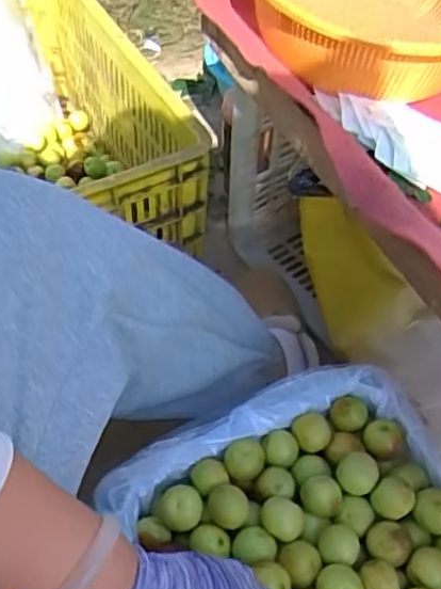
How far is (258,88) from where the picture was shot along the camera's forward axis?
649mm

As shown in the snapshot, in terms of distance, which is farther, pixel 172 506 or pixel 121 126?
pixel 121 126

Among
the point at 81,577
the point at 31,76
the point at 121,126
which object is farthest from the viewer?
the point at 31,76

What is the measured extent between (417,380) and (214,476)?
283mm

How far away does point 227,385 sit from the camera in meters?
0.623

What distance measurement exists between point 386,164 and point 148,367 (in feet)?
0.869

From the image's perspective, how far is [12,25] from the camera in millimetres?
1035

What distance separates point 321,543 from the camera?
49.9cm

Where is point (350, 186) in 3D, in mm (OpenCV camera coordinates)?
(105, -87, 526)

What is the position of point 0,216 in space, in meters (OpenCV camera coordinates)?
(-0.150, -0.053, 0.437)

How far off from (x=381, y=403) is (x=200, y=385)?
16.5 cm

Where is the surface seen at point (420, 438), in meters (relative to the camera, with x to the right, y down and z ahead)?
(0.173, 0.125, 0.553)

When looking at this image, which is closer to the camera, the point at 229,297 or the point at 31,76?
the point at 229,297

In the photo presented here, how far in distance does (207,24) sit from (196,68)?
0.678 meters

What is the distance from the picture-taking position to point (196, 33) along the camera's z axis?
139.2cm

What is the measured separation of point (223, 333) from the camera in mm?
596

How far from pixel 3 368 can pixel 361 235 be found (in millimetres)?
409

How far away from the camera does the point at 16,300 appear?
424 mm

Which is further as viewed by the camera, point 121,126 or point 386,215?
point 121,126

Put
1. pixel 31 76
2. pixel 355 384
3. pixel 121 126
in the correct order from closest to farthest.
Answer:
pixel 355 384, pixel 121 126, pixel 31 76

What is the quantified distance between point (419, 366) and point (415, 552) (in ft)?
0.761

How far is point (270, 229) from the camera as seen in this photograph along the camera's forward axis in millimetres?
1015

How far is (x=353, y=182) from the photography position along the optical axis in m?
0.525
